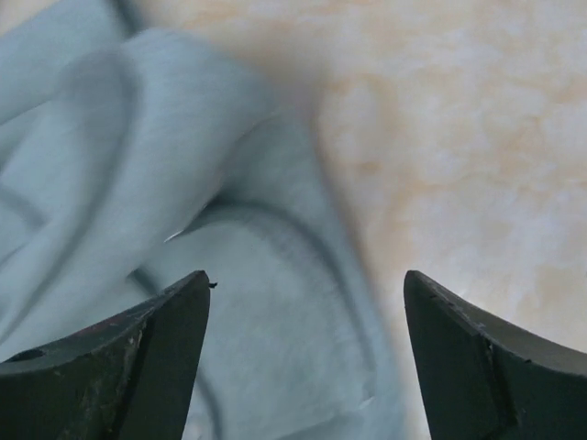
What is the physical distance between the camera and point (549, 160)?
0.239 meters

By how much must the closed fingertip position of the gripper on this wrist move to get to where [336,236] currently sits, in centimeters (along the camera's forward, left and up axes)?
(12.0, -2.4, 1.1)

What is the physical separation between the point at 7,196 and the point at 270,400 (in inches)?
9.63

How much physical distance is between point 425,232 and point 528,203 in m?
0.067

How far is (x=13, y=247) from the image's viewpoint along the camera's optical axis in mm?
311

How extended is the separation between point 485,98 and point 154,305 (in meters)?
0.236

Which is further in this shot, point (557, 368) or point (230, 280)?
point (230, 280)

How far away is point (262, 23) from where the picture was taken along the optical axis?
0.916ft

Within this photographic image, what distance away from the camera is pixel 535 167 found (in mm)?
241

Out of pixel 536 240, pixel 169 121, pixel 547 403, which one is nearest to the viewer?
pixel 547 403

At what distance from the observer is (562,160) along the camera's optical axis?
0.779 feet

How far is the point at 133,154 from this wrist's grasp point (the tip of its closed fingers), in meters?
0.104

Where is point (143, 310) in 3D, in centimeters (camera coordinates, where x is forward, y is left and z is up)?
(10.4, 3.8, -2.3)

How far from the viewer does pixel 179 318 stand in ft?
0.369

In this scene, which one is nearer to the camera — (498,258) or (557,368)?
(557,368)

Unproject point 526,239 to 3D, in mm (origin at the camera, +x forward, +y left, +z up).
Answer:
(242, -148, -13)

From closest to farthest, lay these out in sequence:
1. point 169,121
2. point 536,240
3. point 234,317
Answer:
point 169,121 → point 536,240 → point 234,317

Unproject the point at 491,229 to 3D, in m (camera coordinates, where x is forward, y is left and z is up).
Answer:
(0.247, -0.127, -0.006)

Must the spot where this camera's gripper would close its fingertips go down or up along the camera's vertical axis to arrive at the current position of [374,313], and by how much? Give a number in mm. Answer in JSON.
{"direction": "down", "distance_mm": 41}

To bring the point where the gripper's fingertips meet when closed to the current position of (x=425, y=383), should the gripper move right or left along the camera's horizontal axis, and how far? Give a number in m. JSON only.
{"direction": "right", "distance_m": 0.035}

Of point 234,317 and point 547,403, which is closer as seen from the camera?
point 547,403

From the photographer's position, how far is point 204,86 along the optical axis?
0.187 m

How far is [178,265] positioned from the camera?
0.295 metres

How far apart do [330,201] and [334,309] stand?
0.074 m

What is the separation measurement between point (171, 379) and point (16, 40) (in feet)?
0.977

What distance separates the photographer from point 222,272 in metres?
0.288
